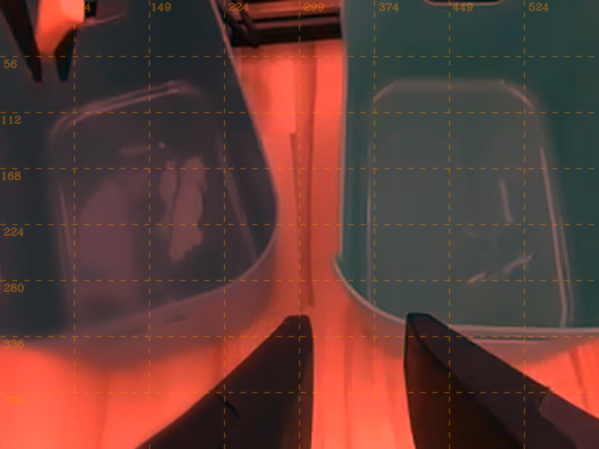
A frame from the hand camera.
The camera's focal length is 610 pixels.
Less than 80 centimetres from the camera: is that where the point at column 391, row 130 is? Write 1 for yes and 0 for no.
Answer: 1
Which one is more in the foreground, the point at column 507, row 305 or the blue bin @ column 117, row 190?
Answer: point at column 507, row 305
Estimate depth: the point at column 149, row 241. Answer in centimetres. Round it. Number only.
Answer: 47
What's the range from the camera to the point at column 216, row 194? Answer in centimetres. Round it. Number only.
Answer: 48
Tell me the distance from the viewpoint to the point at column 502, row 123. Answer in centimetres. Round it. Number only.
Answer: 50
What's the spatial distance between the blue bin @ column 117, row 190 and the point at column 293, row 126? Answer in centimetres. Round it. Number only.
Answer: 15
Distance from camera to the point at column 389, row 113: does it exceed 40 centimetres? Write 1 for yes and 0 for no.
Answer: 1
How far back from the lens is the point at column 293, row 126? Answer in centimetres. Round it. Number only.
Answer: 52
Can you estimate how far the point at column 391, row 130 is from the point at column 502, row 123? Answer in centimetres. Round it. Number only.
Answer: 9
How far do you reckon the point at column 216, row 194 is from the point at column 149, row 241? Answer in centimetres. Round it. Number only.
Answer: 6
